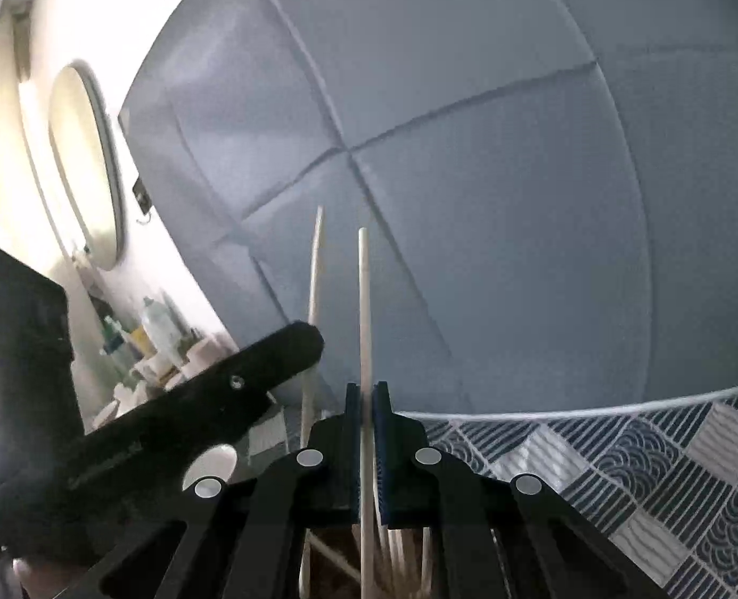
- The spot at pixel (194, 354): more than 90 centimetres from the lens or not? (yes/no)
- no
- Camera-wise, the spot at pixel (533, 526) or the spot at pixel (289, 107), which is closer?
- the spot at pixel (533, 526)
- Tell me how far into the scene the spot at pixel (552, 164) sits, measured from the camera. Use centimetres.
- about 18.4 centimetres
- Given the spot at pixel (517, 375) and the spot at pixel (607, 507), return the one farther from the camera.
- the spot at pixel (517, 375)
- How far does the camera sit from the spot at pixel (301, 162), in centimetres?
- about 27.8 centimetres
- Find the real distance, not the image one, between the spot at pixel (552, 164) and the spot at pixel (607, 507). Use centimetres.
- about 27.8 centimetres
